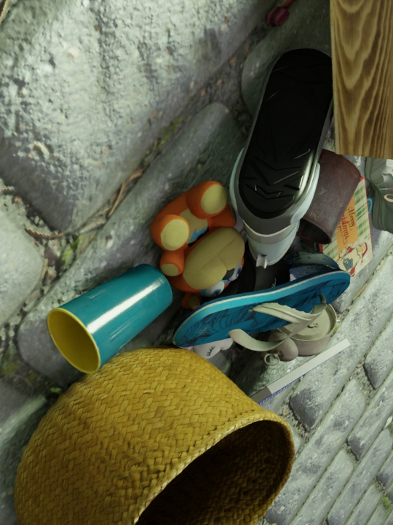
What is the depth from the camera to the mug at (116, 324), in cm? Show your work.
Opposite edges: (57, 349), (172, 289)
Actual span across the line of sight ≈ 13.9 cm
Span in the image = √((172 - 57)² + (349 - 289)²) = 130 px
Focal length ≈ 670 px
Depth = focal length · actual span / span in the image = 670 · 13.9 / 130 = 71.6 cm
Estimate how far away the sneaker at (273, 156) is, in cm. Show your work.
Opposite edges: (326, 54), (256, 265)
Actual span across the line of sight ≈ 27.1 cm
Span in the image = √((326 - 256)² + (265 - 54)²) = 222 px
Depth = focal length · actual span / span in the image = 670 · 27.1 / 222 = 81.8 cm
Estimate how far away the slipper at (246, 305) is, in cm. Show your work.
Opposite edges: (175, 331), (348, 286)
Actual span across the line of sight ≈ 23.0 cm
Span in the image = √((348 - 175)² + (331 - 286)²) = 179 px
Depth = focal length · actual span / span in the image = 670 · 23.0 / 179 = 86.1 cm
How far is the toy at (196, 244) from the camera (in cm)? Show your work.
Opposite edges: (175, 197), (225, 288)
Actual span across the line of sight ≈ 12.1 cm
Span in the image = √((225 - 175)² + (288 - 197)²) = 104 px
Depth = focal length · actual span / span in the image = 670 · 12.1 / 104 = 78.0 cm
